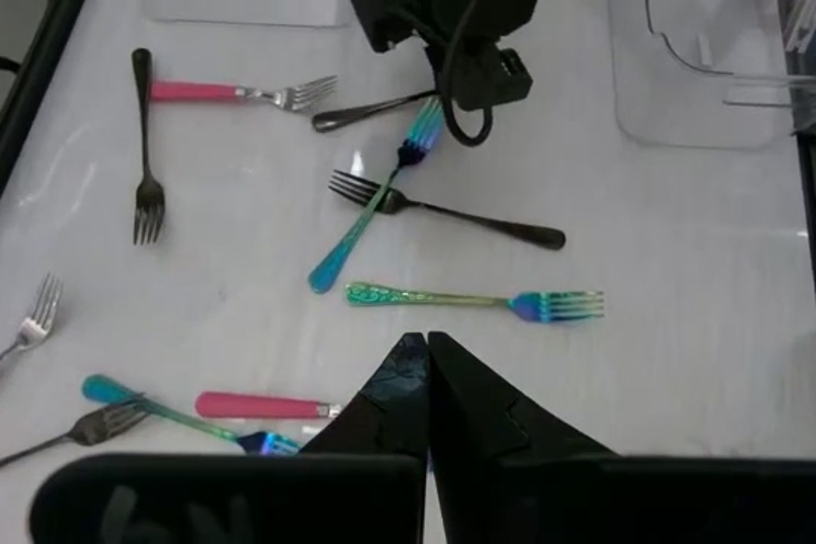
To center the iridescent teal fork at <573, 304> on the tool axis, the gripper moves 15.3 cm right and 10.4 cm down.
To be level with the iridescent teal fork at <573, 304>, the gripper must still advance 27.6 cm.
